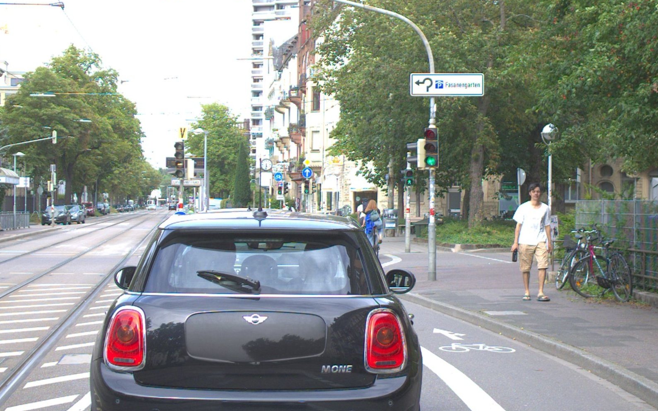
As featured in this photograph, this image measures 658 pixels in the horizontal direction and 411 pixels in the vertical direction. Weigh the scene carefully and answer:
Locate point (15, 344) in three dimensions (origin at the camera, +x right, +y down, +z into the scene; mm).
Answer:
(-3427, 1512, 15437)

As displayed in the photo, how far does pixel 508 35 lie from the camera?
1913 inches

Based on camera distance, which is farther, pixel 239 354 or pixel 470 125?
pixel 470 125

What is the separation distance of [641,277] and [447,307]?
2893 mm

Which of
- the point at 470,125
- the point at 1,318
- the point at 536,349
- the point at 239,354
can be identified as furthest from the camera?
the point at 470,125

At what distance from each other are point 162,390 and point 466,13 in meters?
44.2

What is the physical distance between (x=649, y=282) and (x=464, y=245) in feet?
86.6

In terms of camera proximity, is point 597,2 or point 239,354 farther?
point 597,2

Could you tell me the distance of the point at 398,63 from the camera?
49.4m

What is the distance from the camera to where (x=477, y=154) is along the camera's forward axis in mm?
57724

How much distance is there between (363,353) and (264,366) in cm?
47

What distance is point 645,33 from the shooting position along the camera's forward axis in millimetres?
15547

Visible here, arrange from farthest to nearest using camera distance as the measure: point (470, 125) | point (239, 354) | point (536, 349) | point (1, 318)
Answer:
point (470, 125), point (1, 318), point (536, 349), point (239, 354)

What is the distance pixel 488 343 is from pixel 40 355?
16.2 ft

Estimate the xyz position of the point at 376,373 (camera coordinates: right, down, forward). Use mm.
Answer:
(213, 759, 6428)

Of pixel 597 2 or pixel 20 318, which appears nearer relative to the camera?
pixel 597 2

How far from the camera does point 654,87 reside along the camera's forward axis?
16.1 meters

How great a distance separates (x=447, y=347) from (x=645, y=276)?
6.42 meters

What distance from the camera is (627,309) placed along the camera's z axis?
1997 centimetres

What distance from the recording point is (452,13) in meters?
50.4

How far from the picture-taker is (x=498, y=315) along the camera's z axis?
18703mm

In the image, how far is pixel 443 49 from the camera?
1909 inches

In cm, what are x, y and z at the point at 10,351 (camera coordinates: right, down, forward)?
(-332, 151, 1474)
